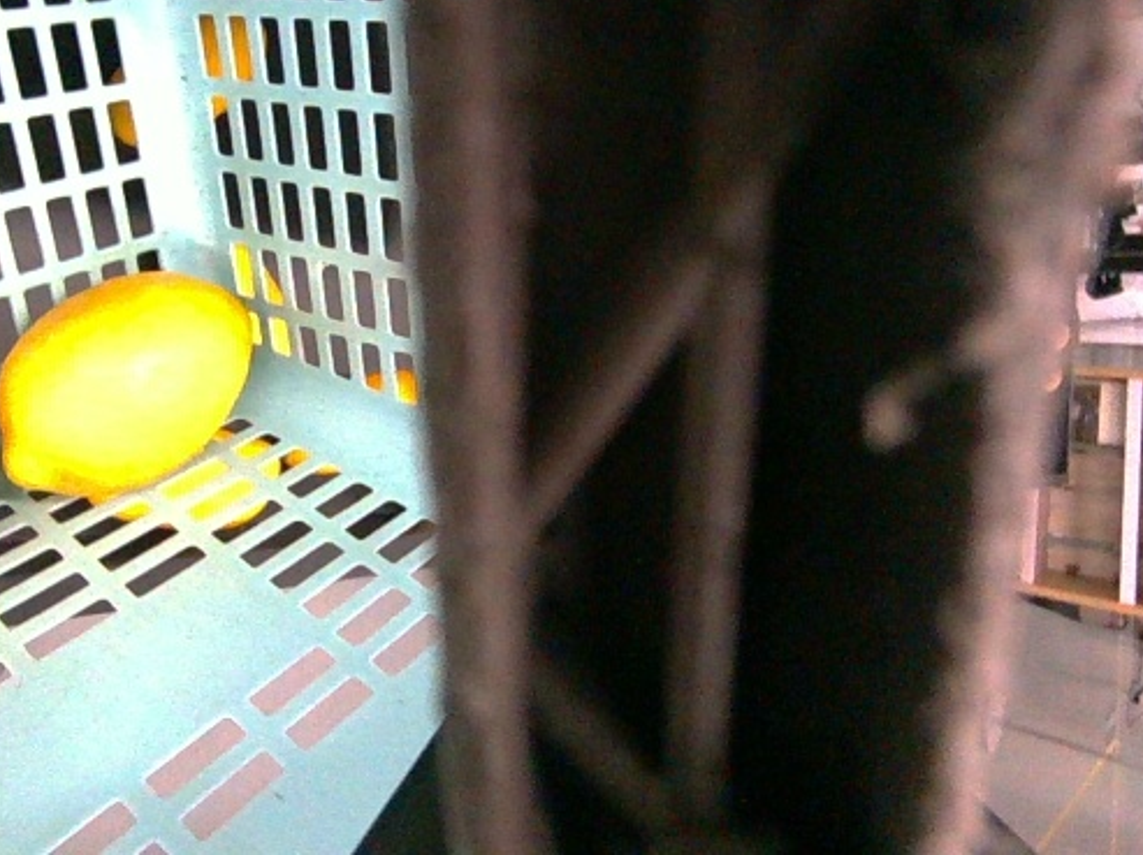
Question: Would a gripper entering from the right border of the photo reach the lemon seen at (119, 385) sooner than one entering from the left border?
Answer: No.

Question: If you were moving the lemon instead, would you move it left or right, as the camera sees it, to put it dead centre?
Answer: Right.

